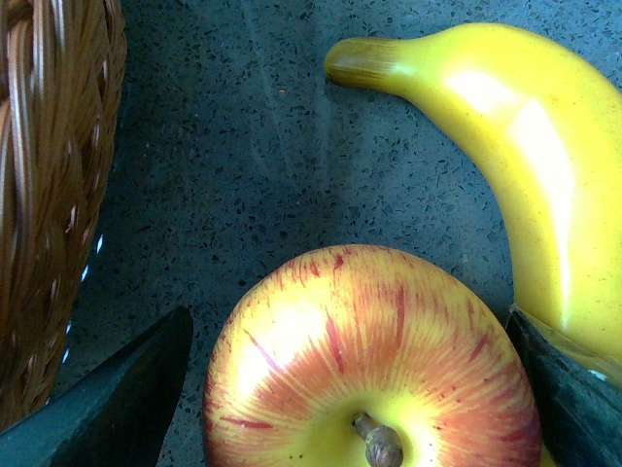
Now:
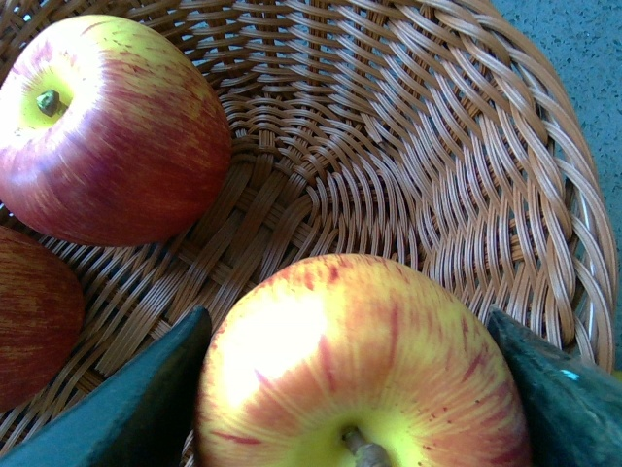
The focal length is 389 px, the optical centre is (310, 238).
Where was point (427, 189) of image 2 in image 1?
out of view
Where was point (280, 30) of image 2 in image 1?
out of view
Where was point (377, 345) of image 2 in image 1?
moved
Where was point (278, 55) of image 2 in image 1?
out of view
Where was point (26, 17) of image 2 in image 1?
out of view
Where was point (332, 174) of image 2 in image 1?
out of view
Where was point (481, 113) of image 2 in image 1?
out of view
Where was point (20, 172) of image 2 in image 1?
out of view
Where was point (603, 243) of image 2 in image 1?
out of view
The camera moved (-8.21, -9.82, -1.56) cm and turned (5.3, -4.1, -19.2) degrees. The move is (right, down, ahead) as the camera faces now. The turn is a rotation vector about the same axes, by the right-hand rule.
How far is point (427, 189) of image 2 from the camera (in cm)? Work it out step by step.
In image 1: out of view, so can't triangulate
Depth by eye ≈ 15.8 cm
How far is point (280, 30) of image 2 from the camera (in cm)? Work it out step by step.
In image 1: out of view, so can't triangulate
Depth by eye ≈ 16.3 cm
